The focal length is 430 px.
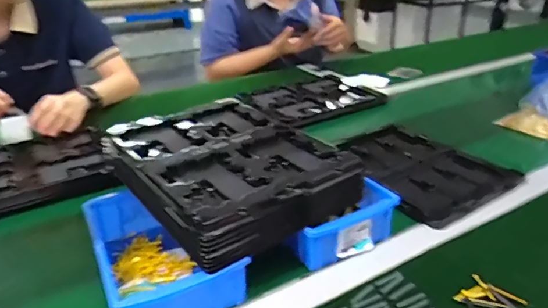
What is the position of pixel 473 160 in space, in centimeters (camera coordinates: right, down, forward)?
(33.0, 1.0, 71.0)

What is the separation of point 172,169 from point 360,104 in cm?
58.1

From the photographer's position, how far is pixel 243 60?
1318 mm

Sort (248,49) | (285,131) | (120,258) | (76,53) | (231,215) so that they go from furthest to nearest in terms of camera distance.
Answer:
(248,49), (76,53), (285,131), (120,258), (231,215)

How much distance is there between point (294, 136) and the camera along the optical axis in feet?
1.863

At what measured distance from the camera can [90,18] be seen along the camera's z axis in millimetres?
1028

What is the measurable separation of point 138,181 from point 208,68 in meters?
0.939

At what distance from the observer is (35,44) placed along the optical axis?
97.9 centimetres

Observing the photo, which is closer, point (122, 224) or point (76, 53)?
point (122, 224)

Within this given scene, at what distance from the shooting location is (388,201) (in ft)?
1.704

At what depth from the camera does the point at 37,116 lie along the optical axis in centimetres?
78.3

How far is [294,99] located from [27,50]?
612 millimetres

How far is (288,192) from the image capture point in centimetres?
45.1

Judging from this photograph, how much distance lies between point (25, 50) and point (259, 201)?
2.681 feet

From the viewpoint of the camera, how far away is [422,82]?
3.433ft

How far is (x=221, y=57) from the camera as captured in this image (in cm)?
133.8

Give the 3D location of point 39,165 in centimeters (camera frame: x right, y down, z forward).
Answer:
(-36.7, 1.7, 68.4)

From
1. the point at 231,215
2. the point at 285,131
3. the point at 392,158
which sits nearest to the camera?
the point at 231,215

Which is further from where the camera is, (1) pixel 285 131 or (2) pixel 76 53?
(2) pixel 76 53

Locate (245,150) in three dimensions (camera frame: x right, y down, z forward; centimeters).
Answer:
(-3.5, -0.5, 53.5)

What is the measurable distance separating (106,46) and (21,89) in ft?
0.708

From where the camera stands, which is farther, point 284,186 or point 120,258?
point 120,258

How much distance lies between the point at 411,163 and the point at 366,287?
304 mm
